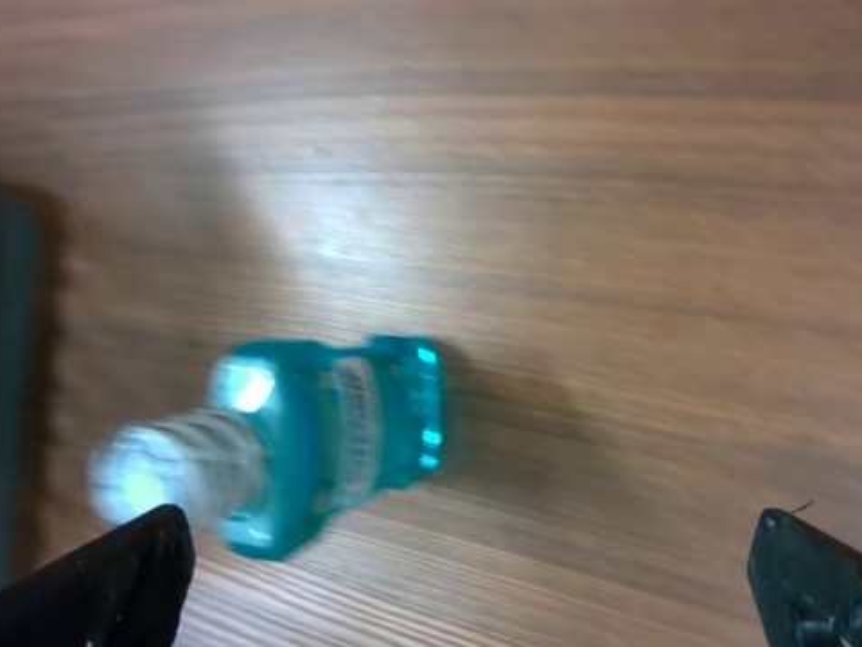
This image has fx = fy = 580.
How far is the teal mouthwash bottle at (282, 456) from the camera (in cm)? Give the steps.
True size ~ 6.7 cm
Opposite edges: (225, 355), (322, 525)
Size in pixels = sqrt((322 - 225)**2 + (525 - 355)**2) = 196 px
Distance = focal length * true size / size in pixels = 580 * 6.7 / 196 = 19.8 cm
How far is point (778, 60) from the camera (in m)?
0.260
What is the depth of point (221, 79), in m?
0.357
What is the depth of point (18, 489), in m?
0.410
